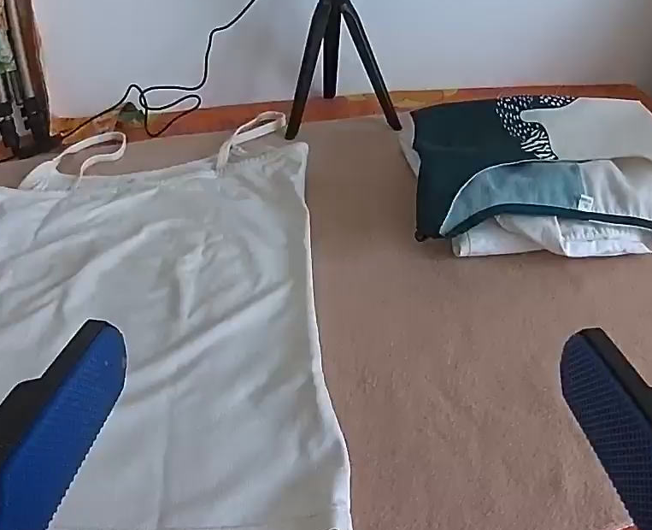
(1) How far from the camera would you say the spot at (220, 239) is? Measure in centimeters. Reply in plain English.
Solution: Around 44.2 cm.
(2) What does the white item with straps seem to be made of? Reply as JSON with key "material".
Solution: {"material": "fabric"}
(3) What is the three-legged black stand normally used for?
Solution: Holding a camera or similar device steady
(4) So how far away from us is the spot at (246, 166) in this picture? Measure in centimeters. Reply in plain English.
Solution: That's 52.2 cm.
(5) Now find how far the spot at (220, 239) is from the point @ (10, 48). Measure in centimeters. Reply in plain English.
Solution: They're about 43.0 cm apart.
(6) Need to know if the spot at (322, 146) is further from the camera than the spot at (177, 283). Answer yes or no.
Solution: yes
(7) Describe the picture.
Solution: A white strappy garment lies flat on a brownish cloth next to a folded pile of fabric, with black tripod legs behind and two blue and black gripper fingers in front.
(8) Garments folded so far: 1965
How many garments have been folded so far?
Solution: So far, 1965 garments have been folded.
